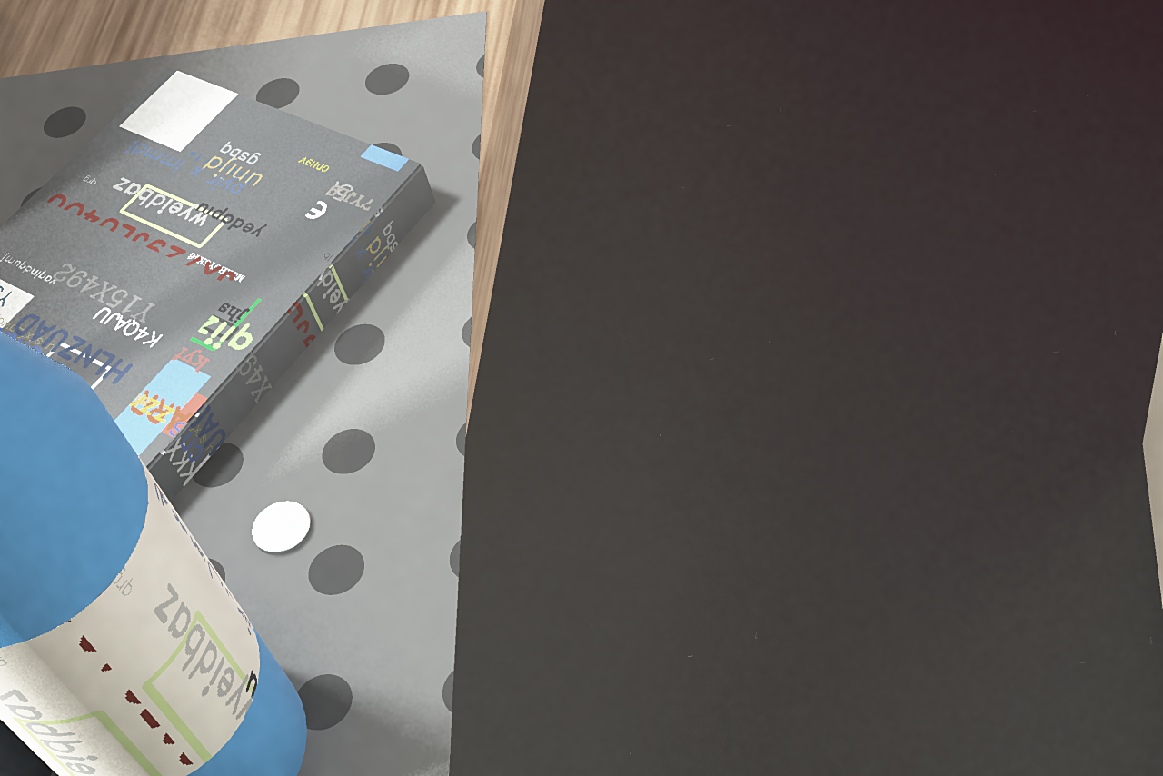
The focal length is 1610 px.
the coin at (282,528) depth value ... 48.1 centimeters.
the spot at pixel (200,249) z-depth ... 53.6 centimeters.
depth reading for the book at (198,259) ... 53.3 centimeters.
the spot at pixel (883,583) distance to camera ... 146.3 centimeters.
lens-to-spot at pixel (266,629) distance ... 46.3 centimeters.
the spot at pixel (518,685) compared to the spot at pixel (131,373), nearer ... The spot at pixel (131,373).
